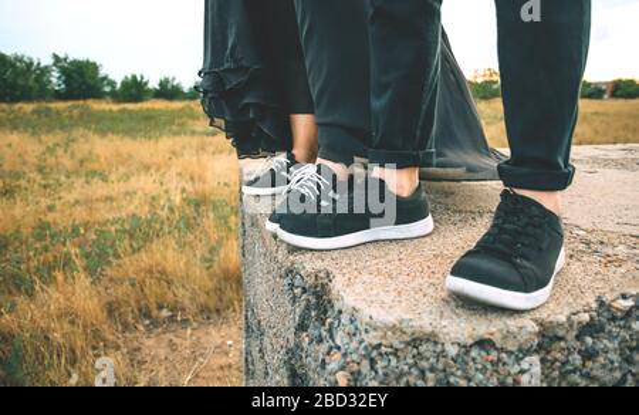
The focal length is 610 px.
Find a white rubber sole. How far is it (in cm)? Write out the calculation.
Location: (359, 236)
Opposite edges: (283, 240), (433, 229)
Apparent size = √((433 − 283)² + (240 − 229)²) = 150 px
True size ≈ 27.6 cm
Depth = focal length × true size ÷ apparent size = 610 × 27.6 ÷ 150 = 112.2 cm
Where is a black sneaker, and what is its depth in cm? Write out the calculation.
Location: (357, 216)
Opposite edges: (280, 225), (429, 209)
Apparent size = √((429 − 280)² + (225 − 209)²) = 150 px
True size ≈ 27.2 cm
Depth = focal length × true size ÷ apparent size = 610 × 27.2 ÷ 150 = 110.6 cm
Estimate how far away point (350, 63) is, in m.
1.203
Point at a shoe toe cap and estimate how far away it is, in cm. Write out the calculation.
Location: (489, 272)
Opposite edges: (456, 263), (524, 283)
Apparent size = √((524 − 456)² + (283 − 263)²) = 71 px
True size ≈ 10.3 cm
Depth = focal length × true size ÷ apparent size = 610 × 10.3 ÷ 71 = 88.5 cm
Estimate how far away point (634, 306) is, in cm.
90.0
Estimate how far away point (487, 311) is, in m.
0.878
